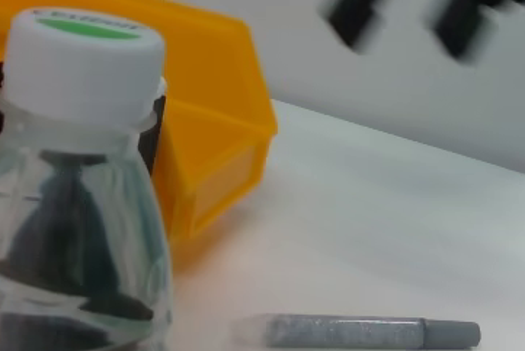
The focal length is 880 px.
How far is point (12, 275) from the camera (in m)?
0.178
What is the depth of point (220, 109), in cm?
55.0
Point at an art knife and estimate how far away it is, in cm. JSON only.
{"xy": [364, 331], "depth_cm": 43.2}
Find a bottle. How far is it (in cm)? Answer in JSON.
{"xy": [47, 257], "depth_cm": 18.1}
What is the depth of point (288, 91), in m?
0.859
